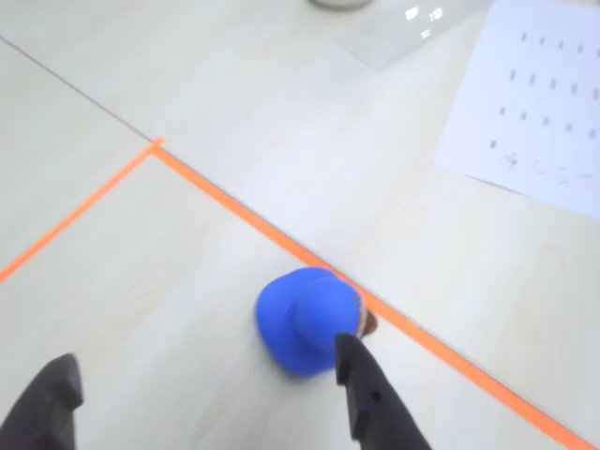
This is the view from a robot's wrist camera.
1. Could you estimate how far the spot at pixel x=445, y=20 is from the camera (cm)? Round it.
About 36 cm
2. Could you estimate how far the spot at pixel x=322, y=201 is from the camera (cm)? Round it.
About 27 cm
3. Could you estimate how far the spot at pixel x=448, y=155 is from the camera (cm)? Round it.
About 28 cm
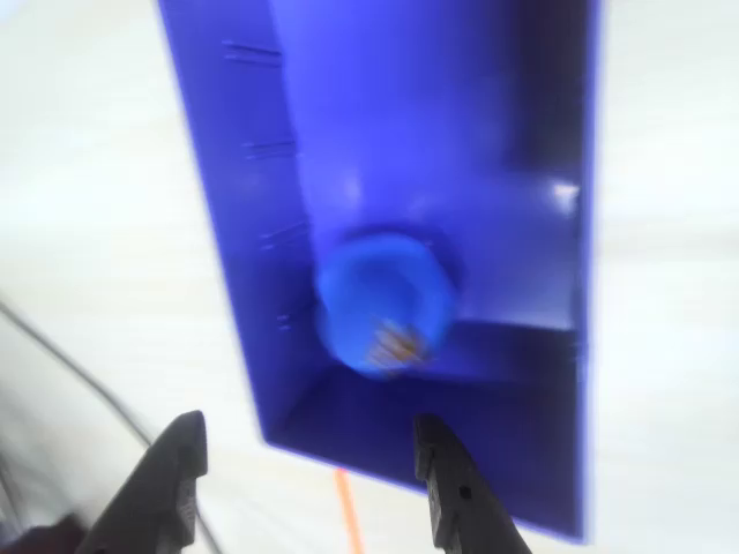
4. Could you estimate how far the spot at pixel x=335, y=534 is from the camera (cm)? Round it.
About 23 cm
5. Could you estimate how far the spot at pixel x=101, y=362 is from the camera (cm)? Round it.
About 33 cm
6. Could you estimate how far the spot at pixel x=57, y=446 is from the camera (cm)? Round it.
About 39 cm
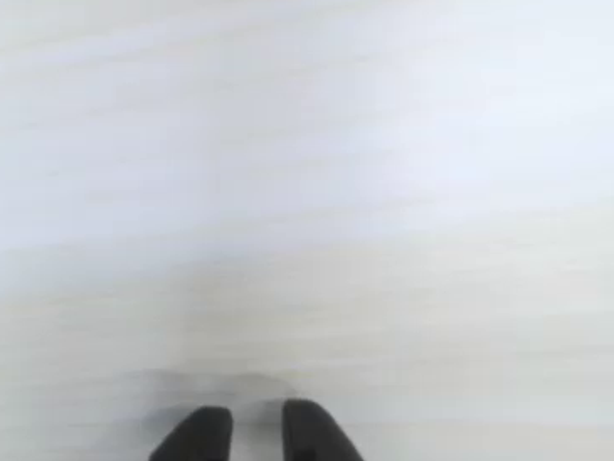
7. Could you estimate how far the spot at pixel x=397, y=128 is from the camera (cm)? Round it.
About 12 cm
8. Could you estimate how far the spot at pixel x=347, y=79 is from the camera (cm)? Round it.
About 12 cm
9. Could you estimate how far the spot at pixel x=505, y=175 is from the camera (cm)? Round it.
About 12 cm
